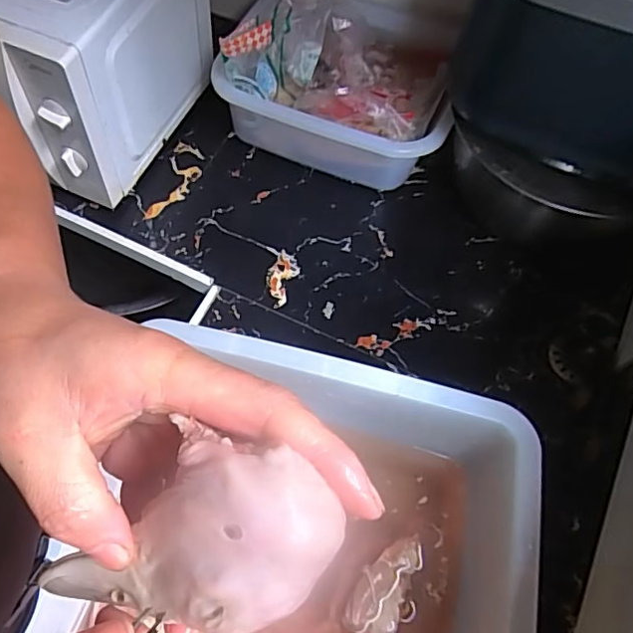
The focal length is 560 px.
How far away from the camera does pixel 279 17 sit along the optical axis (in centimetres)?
65.4

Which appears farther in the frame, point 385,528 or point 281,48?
point 281,48

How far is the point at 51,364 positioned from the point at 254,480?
0.252 feet

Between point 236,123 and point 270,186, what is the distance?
9.6cm

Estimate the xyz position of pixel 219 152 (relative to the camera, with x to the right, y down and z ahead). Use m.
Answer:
(-0.143, -0.228, 0.792)

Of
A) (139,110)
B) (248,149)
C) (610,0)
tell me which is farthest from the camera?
(248,149)

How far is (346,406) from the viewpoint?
539mm

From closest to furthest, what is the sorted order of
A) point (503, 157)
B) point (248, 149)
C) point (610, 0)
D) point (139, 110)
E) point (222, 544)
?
point (222, 544) < point (610, 0) < point (503, 157) < point (139, 110) < point (248, 149)

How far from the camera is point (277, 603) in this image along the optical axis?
148mm

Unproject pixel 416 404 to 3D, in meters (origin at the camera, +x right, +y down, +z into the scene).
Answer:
(0.082, 0.080, 0.512)

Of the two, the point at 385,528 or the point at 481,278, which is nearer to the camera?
the point at 385,528

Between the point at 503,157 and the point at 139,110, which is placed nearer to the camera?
the point at 503,157

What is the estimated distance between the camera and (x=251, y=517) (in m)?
0.147

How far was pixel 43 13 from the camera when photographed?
0.547m

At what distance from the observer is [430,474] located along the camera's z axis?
56.0 centimetres

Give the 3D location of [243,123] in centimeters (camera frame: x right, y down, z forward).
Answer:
(-10.4, -25.2, 75.3)

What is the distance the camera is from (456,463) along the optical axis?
0.565 meters

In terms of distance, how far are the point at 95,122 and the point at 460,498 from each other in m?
0.555

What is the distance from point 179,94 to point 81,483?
68.8 cm

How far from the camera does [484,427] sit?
0.513 meters

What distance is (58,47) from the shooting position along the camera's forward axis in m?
0.527

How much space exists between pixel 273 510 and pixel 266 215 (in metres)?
0.637

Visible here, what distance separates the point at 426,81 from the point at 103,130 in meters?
0.388
